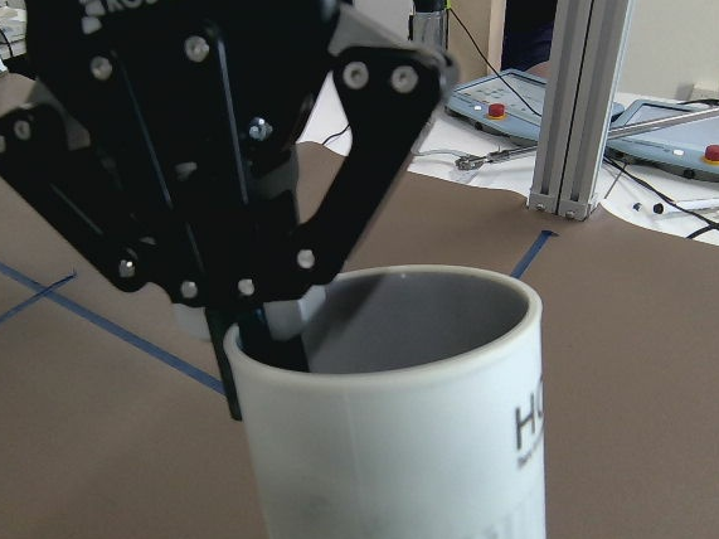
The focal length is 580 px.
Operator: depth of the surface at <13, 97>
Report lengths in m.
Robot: Roughly 1.081 m.
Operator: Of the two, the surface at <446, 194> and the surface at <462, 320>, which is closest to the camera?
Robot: The surface at <462, 320>.
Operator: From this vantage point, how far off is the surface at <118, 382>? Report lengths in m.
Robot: Roughly 0.478 m.
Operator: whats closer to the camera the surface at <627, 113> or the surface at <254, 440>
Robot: The surface at <254, 440>.
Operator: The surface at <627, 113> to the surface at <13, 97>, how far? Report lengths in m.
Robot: Roughly 1.132 m.
